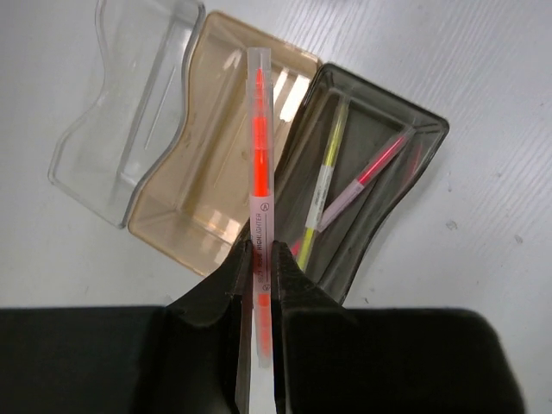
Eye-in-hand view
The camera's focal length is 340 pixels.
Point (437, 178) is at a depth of 24.7 centimetres.
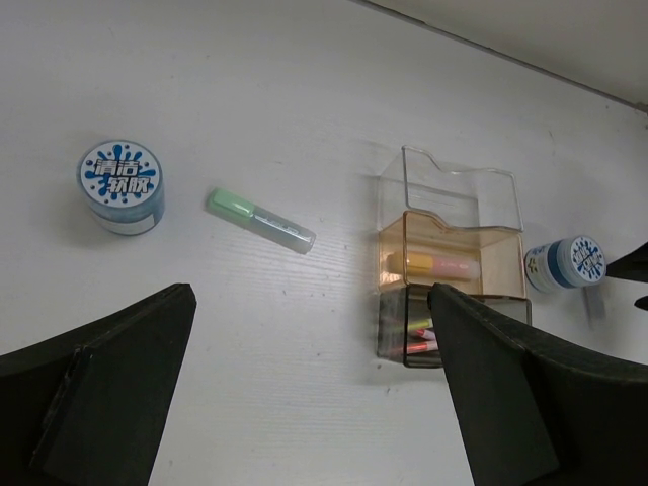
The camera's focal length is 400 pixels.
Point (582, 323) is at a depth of 55.0 centimetres.
